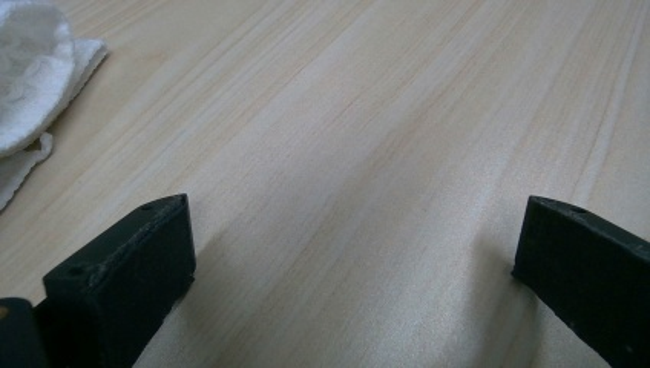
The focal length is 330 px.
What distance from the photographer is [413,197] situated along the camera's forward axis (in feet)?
0.35

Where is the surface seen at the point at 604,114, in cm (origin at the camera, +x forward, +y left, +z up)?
(12.1, -10.2, 2.6)

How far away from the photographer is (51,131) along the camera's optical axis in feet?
0.39

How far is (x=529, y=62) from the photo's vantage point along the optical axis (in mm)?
132

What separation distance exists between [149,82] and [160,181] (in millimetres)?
46

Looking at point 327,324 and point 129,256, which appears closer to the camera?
point 129,256

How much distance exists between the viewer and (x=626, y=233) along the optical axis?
2.52 inches

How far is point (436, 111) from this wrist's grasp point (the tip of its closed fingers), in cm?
4.7

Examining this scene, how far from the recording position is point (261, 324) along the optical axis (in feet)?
0.30

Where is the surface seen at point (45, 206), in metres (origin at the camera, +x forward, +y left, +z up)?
(0.106, 0.090, -0.007)

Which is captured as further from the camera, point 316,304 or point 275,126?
point 275,126

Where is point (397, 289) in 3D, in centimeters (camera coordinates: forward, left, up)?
(9.4, -2.1, -3.0)

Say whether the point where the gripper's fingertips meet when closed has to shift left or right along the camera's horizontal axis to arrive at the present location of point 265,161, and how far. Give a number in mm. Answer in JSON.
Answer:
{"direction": "left", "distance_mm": 30}

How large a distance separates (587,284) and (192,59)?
0.477 ft

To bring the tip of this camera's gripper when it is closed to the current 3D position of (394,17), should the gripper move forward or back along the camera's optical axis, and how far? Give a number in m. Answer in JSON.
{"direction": "forward", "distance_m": 0.031}

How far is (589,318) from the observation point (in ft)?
0.22

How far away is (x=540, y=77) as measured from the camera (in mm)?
129

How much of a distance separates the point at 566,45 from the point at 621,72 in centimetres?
2.3

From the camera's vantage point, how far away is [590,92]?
125mm

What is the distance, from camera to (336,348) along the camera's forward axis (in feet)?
0.29

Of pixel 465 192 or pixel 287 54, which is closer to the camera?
pixel 465 192

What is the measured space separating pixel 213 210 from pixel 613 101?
0.15m

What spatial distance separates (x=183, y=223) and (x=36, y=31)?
0.09m

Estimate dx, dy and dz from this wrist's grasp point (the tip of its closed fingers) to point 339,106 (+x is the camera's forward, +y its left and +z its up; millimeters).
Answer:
(10, 4, 36)

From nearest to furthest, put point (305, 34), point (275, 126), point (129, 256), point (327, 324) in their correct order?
1. point (129, 256)
2. point (327, 324)
3. point (275, 126)
4. point (305, 34)

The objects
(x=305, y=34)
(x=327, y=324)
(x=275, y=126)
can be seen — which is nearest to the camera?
(x=327, y=324)

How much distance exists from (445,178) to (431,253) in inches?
1.03
